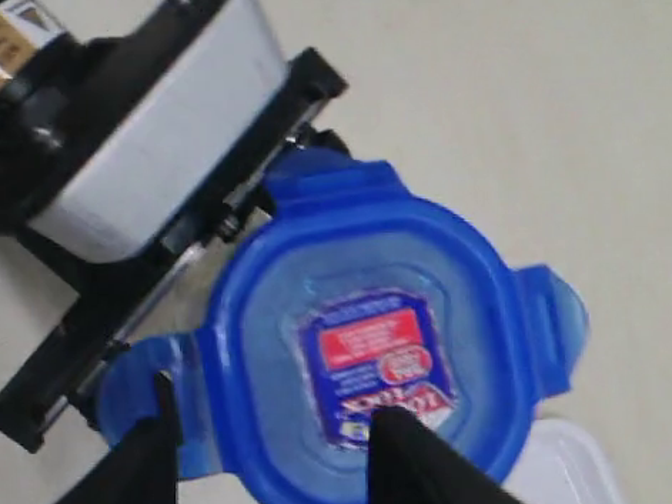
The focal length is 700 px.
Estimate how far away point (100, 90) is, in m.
0.162
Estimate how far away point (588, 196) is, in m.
0.414
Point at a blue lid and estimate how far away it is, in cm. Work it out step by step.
Location: (367, 300)
Edges: (218, 283), (508, 471)
Size in pixels = √((508 − 218)² + (471 − 283)²) = 346 px
True size ≈ 8.7 cm
Distance from the camera = focal length × true size ÷ size in pixels = 700 × 8.7 ÷ 346 = 17.6 cm
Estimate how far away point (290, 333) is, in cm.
17.0
